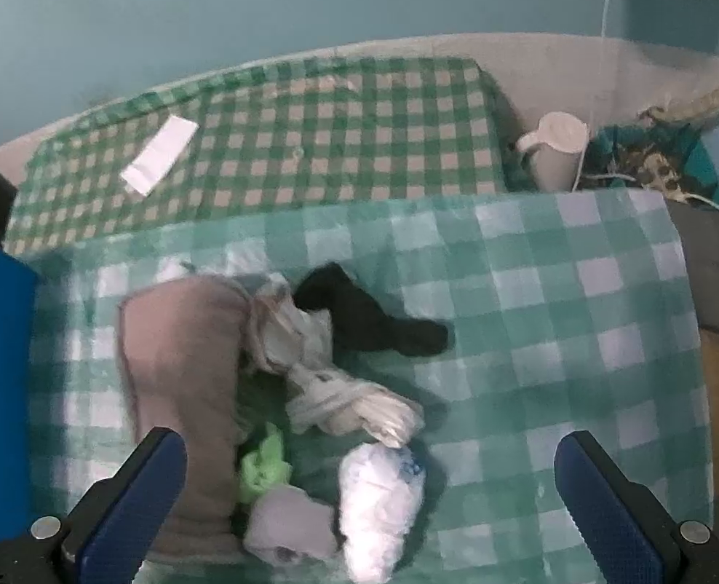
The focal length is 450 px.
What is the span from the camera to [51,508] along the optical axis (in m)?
0.303

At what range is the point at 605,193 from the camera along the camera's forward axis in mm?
337

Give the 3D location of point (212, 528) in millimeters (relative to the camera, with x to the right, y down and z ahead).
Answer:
(-95, 149, 246)

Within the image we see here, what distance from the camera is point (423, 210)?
359mm

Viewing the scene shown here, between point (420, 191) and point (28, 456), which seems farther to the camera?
point (420, 191)

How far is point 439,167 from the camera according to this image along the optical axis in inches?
30.18

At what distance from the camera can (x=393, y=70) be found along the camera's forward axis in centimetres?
84.6

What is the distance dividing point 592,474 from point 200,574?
309 mm

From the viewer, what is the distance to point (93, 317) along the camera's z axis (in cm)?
36.7

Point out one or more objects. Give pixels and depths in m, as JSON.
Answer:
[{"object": "small grey rolled sock", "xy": [288, 529], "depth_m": 0.246}]

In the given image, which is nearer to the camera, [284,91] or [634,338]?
[634,338]

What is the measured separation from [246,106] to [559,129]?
0.687m

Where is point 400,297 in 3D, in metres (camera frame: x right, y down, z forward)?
(0.031, 0.004, 0.335)

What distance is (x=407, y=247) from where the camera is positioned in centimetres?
34.8

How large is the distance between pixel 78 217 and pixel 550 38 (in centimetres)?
111.3

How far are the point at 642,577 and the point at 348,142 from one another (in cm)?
83.7

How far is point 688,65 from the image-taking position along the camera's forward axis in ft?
2.531

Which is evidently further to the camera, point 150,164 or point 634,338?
point 150,164
